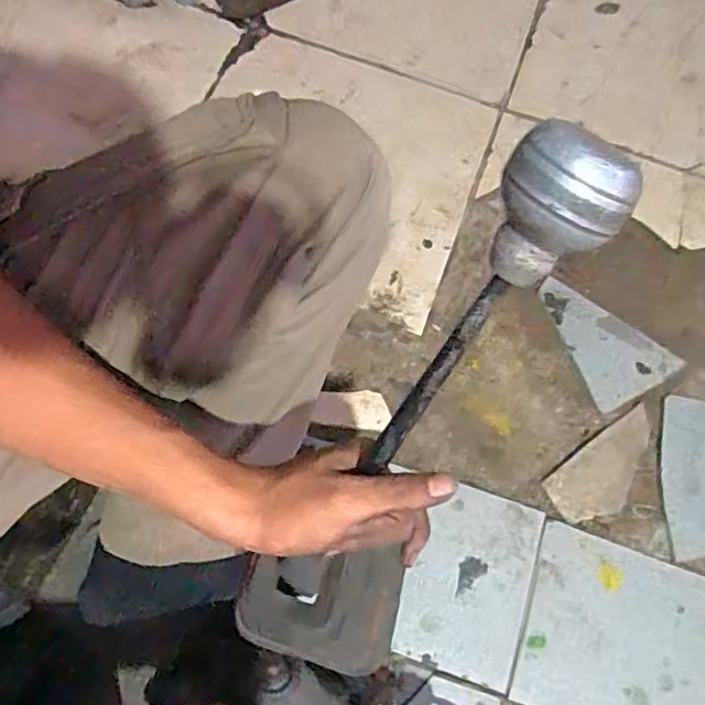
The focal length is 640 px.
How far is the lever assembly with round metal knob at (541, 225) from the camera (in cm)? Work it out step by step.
Endpoints: (583, 130), (294, 660)
Physical size ~ 30.6 cm
Size in pixels = sqrt((583 - 294)**2 + (660 - 130)**2) = 604 px
Depth = focal length * physical size / size in pixels = 640 * 30.6 / 604 = 32.4 cm
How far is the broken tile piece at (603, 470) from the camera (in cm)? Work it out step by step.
Endpoints: (550, 502), (650, 422)
Physical size ~ 15.1 cm
Size in pixels = sqrt((650 - 550)**2 + (502 - 422)**2) = 128 px
Depth = focal length * physical size / size in pixels = 640 * 15.1 / 128 = 75.5 cm
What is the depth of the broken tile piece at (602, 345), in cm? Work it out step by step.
Endpoints: (549, 277), (624, 405)
Physical size ~ 19.0 cm
Size in pixels = sqrt((624 - 549)**2 + (405 - 277)**2) = 148 px
Depth = focal length * physical size / size in pixels = 640 * 19.0 / 148 = 82.2 cm
